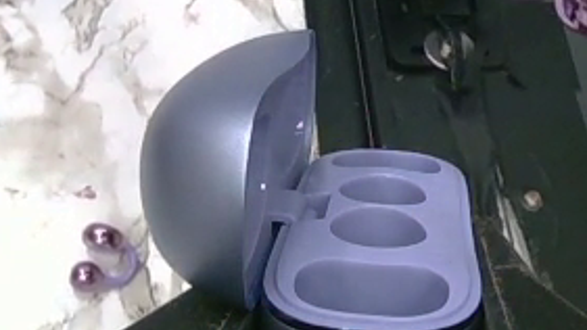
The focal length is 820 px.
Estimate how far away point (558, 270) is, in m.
0.409
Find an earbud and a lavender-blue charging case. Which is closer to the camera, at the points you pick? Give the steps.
Earbud: pixel (107, 245), depth ≈ 34.6 cm
Lavender-blue charging case: pixel (354, 249), depth ≈ 10.6 cm
Comparison: 10.6 < 34.6
Closer to the camera: lavender-blue charging case
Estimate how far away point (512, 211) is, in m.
0.420
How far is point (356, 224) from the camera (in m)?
0.118
